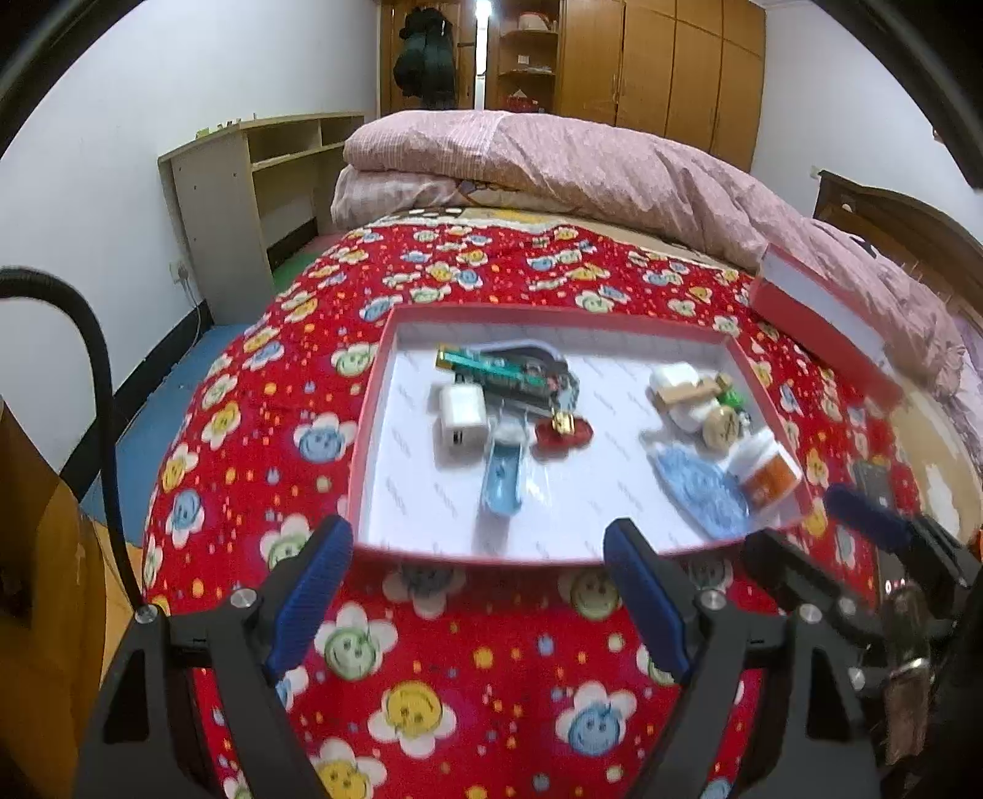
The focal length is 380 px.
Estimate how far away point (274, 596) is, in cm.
7.1
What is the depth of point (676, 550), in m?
0.155
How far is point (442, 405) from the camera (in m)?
0.209
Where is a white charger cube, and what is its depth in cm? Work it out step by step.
Location: (462, 401)
Opposite edges: (460, 383), (466, 447)
Span in the image = √((466 − 460)² + (447 − 383)²) = 64 px
Actual span ≈ 3.7 cm
Distance = focal length × actual span ÷ span in the image = 380 × 3.7 ÷ 64 = 22.0 cm
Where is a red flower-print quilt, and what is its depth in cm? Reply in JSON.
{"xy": [476, 683], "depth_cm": 14.4}
